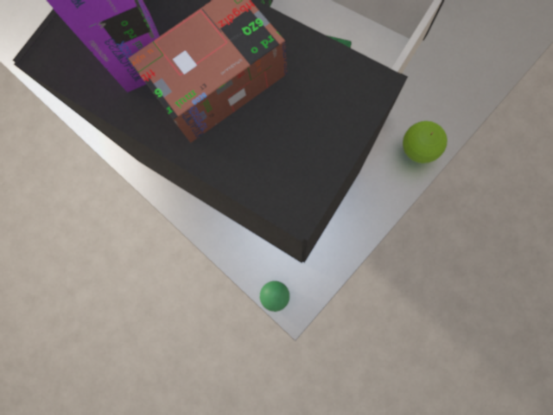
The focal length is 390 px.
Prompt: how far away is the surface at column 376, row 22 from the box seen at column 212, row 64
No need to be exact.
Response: 32 cm

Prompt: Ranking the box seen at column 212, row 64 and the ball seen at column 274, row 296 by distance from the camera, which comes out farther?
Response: the ball

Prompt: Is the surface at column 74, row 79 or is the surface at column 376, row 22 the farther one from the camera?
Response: the surface at column 376, row 22

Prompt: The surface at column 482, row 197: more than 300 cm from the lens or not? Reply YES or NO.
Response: NO

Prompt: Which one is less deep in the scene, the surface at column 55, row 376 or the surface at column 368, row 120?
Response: the surface at column 368, row 120

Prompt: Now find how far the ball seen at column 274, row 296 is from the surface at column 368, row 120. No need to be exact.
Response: 39 cm

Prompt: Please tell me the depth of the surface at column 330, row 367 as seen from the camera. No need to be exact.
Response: 151 cm

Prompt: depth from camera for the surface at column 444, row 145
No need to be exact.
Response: 73 cm

